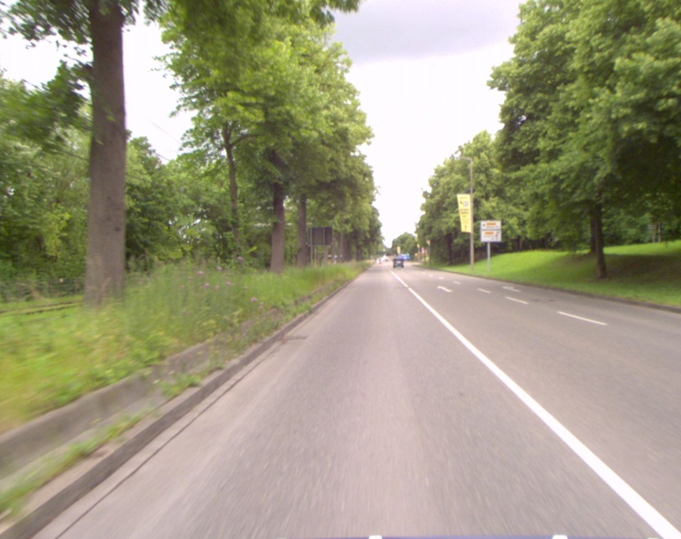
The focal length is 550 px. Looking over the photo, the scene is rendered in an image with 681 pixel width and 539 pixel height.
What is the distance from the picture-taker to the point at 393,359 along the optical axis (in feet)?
29.7

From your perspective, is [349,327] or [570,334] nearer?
[570,334]

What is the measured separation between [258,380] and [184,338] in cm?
118

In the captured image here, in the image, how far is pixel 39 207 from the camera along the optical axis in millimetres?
30361

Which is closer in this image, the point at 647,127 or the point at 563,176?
the point at 647,127

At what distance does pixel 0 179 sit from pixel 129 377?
28.9m

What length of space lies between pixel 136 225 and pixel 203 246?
52.5 ft

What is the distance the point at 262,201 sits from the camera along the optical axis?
26.1m

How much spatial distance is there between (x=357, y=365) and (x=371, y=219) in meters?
62.8

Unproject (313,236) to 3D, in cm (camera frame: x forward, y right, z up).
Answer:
(3665, -162, 221)

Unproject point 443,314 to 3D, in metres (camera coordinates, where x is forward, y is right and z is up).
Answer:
(14.95, 2.92, -1.26)

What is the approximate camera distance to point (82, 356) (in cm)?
631

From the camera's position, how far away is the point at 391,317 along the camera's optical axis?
14.9m

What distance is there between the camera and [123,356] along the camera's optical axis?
6498 millimetres

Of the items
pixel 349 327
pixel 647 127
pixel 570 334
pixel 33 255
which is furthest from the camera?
pixel 33 255

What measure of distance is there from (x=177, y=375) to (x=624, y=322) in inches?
408

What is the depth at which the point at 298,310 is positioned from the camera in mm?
16176

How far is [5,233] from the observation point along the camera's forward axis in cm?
3533

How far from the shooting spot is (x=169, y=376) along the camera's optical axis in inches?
264

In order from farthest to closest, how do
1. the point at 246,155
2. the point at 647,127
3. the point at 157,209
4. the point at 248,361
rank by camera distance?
the point at 157,209, the point at 246,155, the point at 647,127, the point at 248,361

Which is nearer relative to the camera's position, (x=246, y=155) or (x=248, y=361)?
(x=248, y=361)

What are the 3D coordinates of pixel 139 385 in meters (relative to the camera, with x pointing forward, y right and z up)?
(5.81, -2.05, -1.19)

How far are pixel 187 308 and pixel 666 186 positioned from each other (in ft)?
63.2
